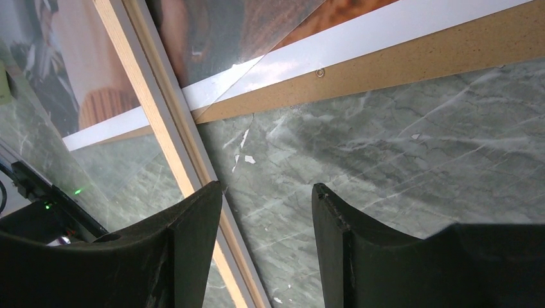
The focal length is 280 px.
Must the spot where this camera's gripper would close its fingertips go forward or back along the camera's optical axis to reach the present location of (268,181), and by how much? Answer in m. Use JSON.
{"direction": "forward", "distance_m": 0.046}

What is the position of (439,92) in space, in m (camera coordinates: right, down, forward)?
(0.072, -0.027, 0.123)

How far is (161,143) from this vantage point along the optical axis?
7.61 inches

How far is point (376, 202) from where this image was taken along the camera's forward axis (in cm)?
16.1

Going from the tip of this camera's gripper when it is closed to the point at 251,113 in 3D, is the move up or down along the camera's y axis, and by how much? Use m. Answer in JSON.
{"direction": "up", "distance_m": 0.043}

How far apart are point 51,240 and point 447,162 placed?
491mm

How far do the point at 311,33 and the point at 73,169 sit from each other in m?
0.354

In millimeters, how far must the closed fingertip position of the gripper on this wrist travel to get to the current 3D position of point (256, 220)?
79

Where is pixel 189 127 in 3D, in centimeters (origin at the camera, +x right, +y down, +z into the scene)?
(-6.2, -1.8, 19.5)

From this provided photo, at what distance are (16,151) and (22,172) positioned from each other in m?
0.034

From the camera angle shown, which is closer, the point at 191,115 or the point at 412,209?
the point at 412,209

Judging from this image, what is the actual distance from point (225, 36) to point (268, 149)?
0.238 feet

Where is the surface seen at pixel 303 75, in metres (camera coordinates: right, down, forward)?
(0.013, -0.040, 0.144)

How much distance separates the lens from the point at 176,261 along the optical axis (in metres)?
0.083

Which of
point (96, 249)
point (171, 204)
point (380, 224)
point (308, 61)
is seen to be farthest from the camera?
point (171, 204)

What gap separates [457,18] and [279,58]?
79mm

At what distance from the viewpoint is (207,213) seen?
0.387ft

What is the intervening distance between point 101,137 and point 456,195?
0.294 meters

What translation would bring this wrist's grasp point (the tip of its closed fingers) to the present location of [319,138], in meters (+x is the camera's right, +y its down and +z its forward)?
(0.030, -0.027, 0.012)

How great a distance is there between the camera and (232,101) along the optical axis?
174mm

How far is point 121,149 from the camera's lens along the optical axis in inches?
10.57

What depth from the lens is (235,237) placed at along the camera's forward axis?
226mm

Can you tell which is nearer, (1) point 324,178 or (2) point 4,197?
(1) point 324,178

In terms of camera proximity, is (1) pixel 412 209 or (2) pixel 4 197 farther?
(2) pixel 4 197

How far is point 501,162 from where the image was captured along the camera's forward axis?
0.123 metres

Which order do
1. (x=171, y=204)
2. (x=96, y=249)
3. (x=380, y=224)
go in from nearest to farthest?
(x=96, y=249)
(x=380, y=224)
(x=171, y=204)

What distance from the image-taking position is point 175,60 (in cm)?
18.3
